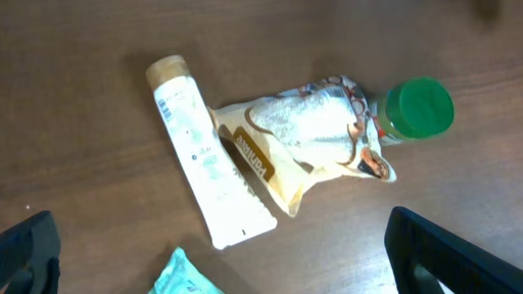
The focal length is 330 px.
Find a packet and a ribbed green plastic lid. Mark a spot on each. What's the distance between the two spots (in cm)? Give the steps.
Packet: pixel (301, 132), depth: about 38.5 cm
Ribbed green plastic lid: pixel (420, 109), depth: about 35.2 cm
Offset across the image: about 12.2 cm
Depth offset = 38.5 - 35.2 = 3.3 cm
Total distance = sqrt(offset across the image^2 + depth offset^2) = sqrt(12.2^2 + 3.3^2) = 12.6 cm
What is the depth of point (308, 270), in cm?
37.8
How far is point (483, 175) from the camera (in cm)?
43.9
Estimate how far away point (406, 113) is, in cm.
34.8
